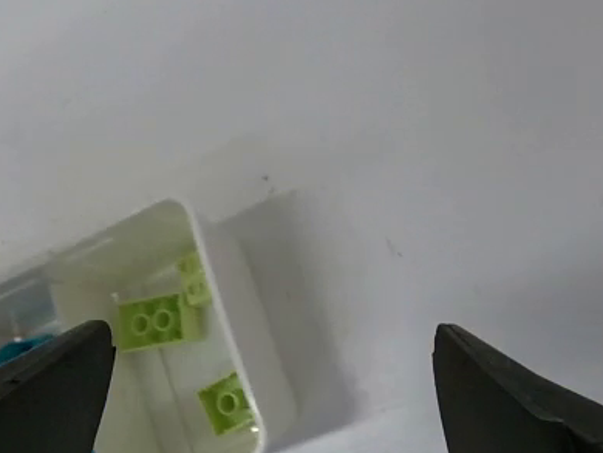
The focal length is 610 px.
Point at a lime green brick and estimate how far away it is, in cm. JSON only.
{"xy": [223, 399], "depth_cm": 36.1}
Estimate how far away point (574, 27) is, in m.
0.343
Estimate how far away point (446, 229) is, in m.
0.353
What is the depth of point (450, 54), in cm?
36.4
